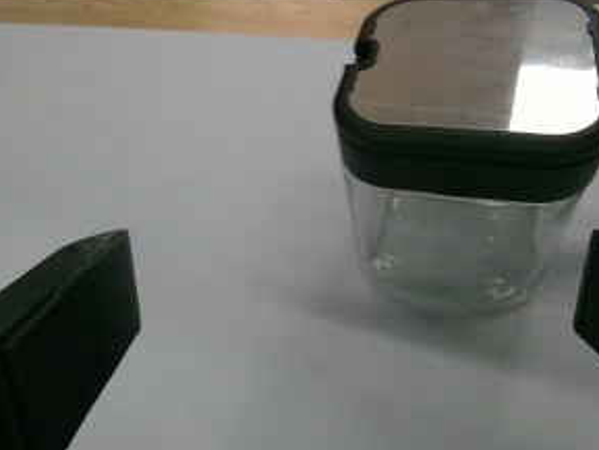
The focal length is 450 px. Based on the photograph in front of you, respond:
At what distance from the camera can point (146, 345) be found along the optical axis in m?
0.190

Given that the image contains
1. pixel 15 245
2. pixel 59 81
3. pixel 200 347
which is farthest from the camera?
pixel 59 81

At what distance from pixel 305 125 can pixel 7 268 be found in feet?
0.562

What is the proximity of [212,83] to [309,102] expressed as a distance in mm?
73

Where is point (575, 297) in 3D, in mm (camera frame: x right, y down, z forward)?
(106, 28, 168)

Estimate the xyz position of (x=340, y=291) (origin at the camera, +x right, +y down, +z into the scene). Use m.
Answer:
(0.018, 0.028, 0.189)

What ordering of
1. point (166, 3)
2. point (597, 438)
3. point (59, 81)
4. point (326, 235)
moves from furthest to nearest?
1. point (166, 3)
2. point (59, 81)
3. point (326, 235)
4. point (597, 438)

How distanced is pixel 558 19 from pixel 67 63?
0.343m

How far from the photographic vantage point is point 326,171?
233mm

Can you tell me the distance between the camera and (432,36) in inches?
5.60

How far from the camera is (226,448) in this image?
160 mm

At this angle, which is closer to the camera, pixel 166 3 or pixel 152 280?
pixel 152 280

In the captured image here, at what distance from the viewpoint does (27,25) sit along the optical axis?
407 millimetres

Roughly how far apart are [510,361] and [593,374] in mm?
27

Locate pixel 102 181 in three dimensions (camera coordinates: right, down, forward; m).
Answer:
(-0.111, -0.025, 0.259)

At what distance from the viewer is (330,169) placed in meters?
0.233

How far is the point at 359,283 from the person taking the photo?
190 millimetres

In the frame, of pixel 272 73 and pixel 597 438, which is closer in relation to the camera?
pixel 597 438

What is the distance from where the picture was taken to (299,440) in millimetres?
157

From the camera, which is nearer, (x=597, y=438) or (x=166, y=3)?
(x=597, y=438)

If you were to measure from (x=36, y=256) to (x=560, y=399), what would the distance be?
240mm

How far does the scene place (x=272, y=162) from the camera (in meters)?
0.243
